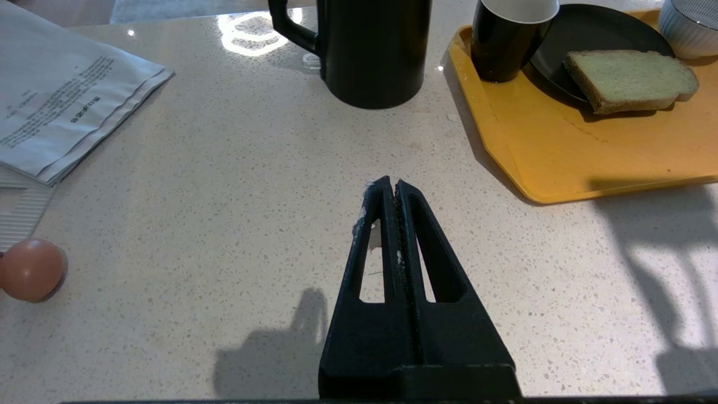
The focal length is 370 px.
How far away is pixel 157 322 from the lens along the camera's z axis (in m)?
0.335

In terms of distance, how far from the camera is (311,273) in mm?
357

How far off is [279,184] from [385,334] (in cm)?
34.6

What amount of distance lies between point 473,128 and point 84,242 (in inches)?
17.67

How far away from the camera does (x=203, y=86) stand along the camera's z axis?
484 millimetres

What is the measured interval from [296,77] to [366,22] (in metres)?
0.152

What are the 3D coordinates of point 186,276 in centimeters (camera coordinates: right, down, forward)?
(-16.7, 7.1, 35.6)

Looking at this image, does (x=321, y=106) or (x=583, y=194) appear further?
(x=321, y=106)

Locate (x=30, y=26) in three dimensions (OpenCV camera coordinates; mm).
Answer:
(-463, -251, 523)

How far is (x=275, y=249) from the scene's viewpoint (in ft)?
1.212

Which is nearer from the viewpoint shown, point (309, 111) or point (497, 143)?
point (497, 143)

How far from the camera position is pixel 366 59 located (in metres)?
0.411

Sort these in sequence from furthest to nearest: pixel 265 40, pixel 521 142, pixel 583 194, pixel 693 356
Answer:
pixel 265 40, pixel 521 142, pixel 583 194, pixel 693 356

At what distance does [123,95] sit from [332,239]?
33.3 cm

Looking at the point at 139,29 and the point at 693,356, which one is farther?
the point at 139,29

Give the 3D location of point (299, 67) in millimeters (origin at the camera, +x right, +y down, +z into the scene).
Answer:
(-80, -187, 506)

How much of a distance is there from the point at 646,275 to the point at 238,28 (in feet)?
1.965

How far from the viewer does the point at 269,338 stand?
0.328 m

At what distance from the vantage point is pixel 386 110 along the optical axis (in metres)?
0.469

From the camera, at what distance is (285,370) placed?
315 millimetres

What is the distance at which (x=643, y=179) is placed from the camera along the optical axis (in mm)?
414

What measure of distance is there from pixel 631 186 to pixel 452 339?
0.429m

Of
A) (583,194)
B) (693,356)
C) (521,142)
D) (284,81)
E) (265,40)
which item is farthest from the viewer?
(265,40)
